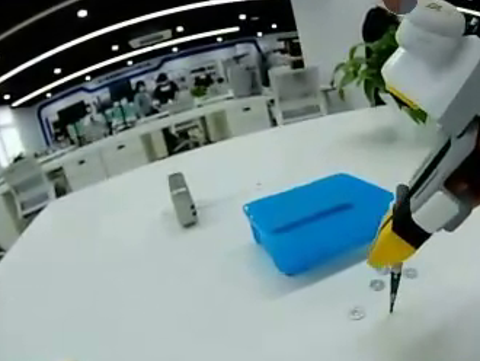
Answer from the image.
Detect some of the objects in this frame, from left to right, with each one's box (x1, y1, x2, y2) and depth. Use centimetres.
- white office chair: [1, 159, 55, 220]; 231.3 cm
- blue plastic box: [244, 173, 394, 275]; 42.7 cm
- white office chair: [269, 67, 327, 125]; 283.8 cm
- green potted plant: [333, 26, 428, 124]; 67.5 cm

